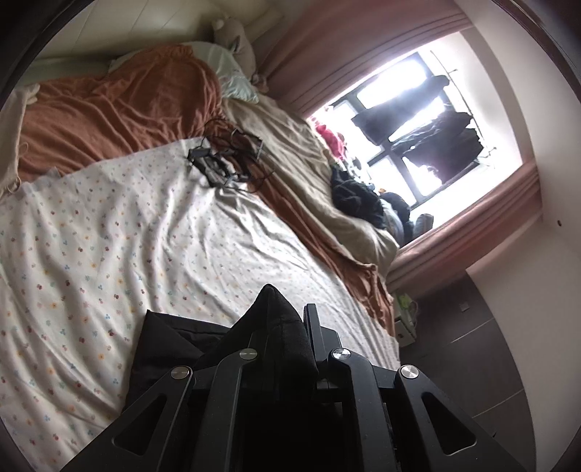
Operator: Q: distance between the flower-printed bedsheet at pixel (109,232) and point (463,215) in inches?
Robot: 78.7
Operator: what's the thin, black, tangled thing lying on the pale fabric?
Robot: it looks like a bundle of black cable.
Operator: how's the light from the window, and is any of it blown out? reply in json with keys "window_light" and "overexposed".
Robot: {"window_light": "very bright", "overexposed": true}
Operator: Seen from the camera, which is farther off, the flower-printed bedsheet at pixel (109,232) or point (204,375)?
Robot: flower-printed bedsheet at pixel (109,232)
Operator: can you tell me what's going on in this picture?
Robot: it's a wide-angle view of a bed with a floral sheet and a brown blanket, with black clothing close to the camera and dark clothes hanging by a bright window.
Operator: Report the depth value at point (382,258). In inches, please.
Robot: 48.5
